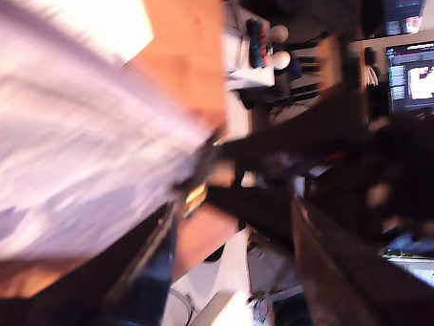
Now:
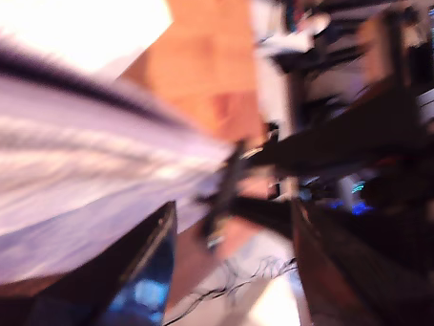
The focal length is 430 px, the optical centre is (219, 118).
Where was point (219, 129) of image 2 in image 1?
hidden
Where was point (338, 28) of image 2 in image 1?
[300, 65]
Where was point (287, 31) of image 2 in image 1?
[253, 66]
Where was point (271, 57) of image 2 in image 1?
[238, 91]
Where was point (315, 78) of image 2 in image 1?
[279, 113]
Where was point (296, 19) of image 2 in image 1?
[263, 53]
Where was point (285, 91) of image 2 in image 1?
[251, 124]
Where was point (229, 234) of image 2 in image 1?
[199, 244]
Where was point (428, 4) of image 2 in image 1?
[385, 45]
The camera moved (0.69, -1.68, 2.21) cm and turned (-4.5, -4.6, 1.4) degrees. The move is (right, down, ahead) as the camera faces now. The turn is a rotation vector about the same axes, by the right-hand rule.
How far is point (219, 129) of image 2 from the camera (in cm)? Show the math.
In image 1: hidden, so can't triangulate
Depth by eye ≈ 35.2 cm
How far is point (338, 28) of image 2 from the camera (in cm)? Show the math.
In image 1: (300, 65)
Lens distortion: small
With the camera's turn undone = (300, 65) rotated by (4.5, 4.6, -1.4) degrees = (336, 26)
Disparity in x = 336 - 338 = -2 px, too small to triangulate
Depth by eye ≈ 276.3 cm
